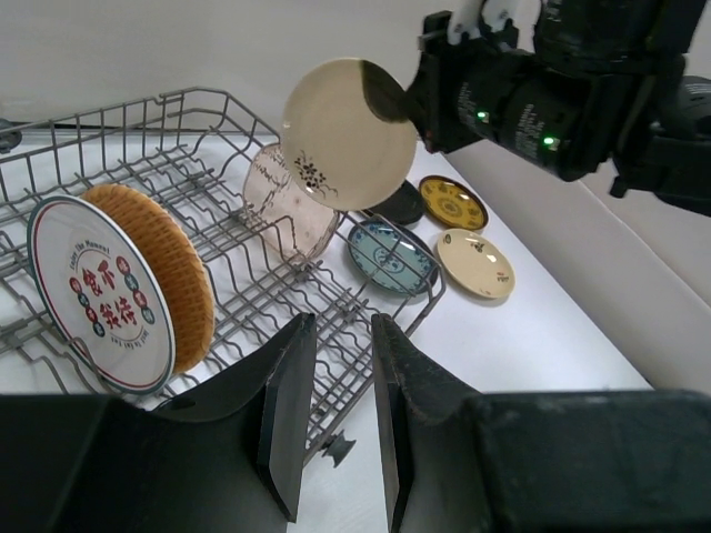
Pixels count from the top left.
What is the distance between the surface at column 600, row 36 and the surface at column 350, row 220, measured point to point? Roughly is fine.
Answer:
About 45 cm.
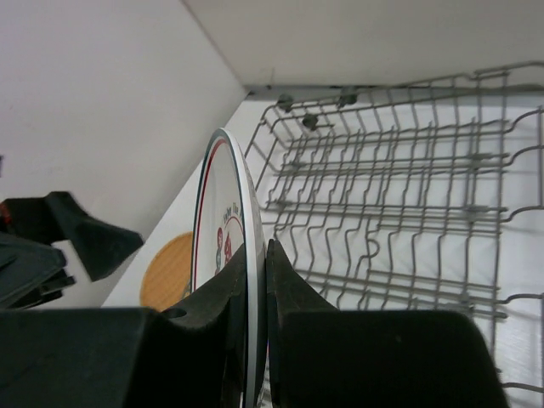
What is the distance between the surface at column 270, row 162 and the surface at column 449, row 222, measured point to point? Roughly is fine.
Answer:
About 35 cm.
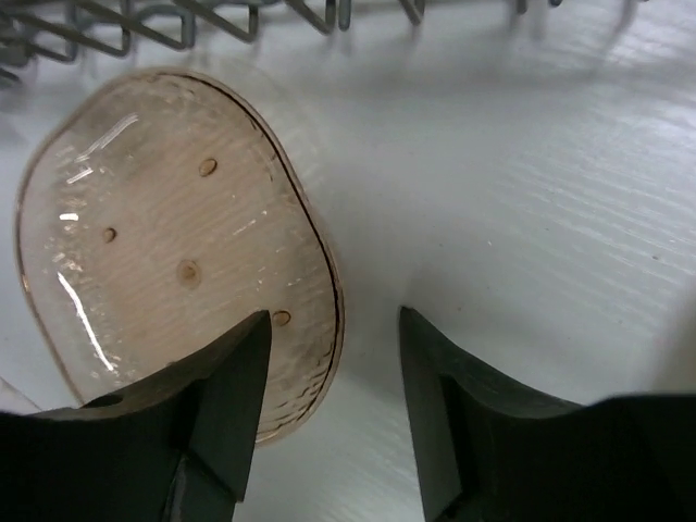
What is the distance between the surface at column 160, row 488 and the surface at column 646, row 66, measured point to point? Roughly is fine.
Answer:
About 15 cm.
